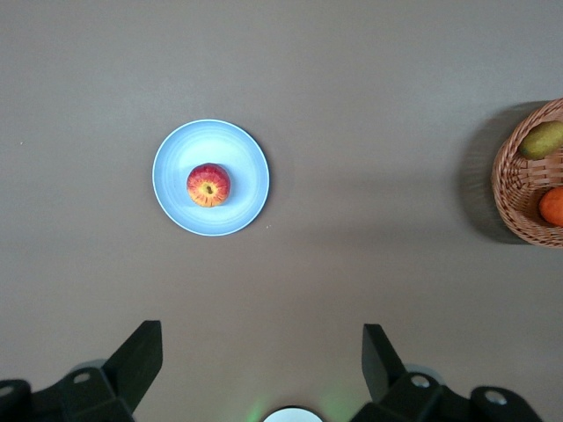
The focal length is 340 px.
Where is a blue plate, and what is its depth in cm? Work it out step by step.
Position in the image: (198, 142)
Edges: (152, 178), (268, 178)
Apparent span = 268 - 152 = 116 px
Real span ≈ 19.8 cm
Distance from the camera = focal length × real span / apparent span = 340 × 19.8 / 116 = 58.0 cm
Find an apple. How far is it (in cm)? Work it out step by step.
Position in the image: (208, 184)
Edges: (186, 185), (230, 185)
Apparent span = 230 - 186 = 44 px
Real span ≈ 6.8 cm
Distance from the camera = focal length × real span / apparent span = 340 × 6.8 / 44 = 52.5 cm
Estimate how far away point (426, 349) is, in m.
0.675
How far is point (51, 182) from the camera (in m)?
0.605
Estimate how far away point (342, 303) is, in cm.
65.5
